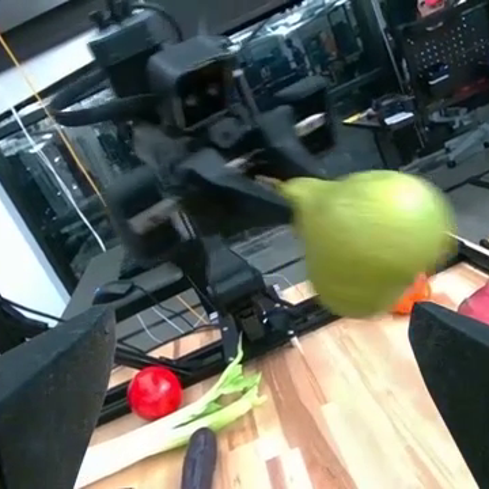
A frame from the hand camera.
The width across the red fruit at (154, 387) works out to 3.2 in.
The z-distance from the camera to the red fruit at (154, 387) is 26.0 in.
